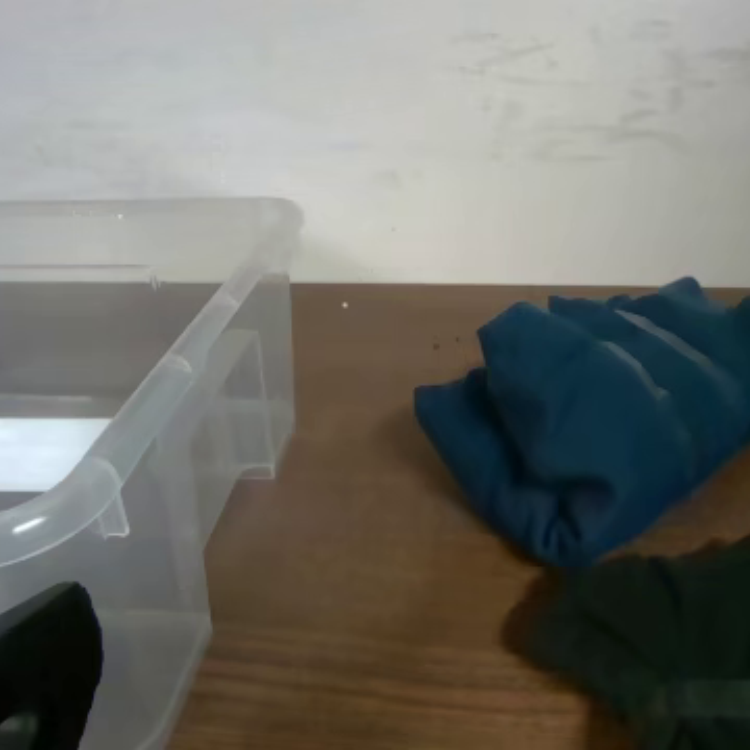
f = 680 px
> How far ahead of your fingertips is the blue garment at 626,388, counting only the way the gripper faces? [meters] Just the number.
0.203
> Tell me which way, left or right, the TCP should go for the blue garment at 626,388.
right
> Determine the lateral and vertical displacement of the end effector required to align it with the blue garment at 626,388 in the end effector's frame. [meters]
right: 0.092; down: 0.062
